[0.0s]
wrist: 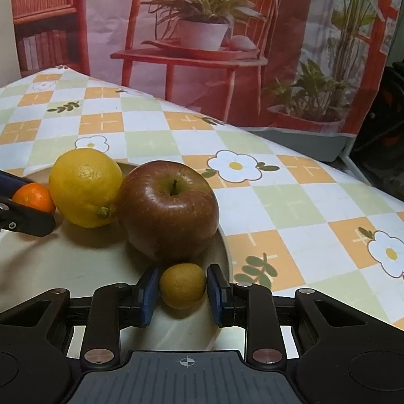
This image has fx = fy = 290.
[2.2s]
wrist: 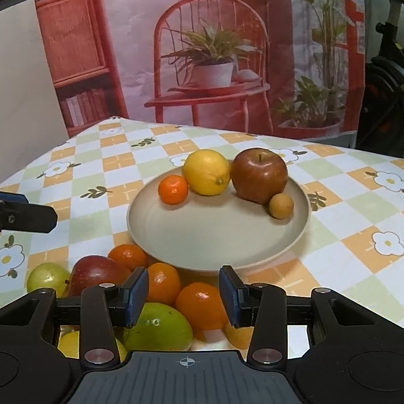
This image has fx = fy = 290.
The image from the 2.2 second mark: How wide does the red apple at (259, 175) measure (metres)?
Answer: ~0.066 m.
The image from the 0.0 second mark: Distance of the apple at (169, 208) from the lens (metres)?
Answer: ~0.154 m.
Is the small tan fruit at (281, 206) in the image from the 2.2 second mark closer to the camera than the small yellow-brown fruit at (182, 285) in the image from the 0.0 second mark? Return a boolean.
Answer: False
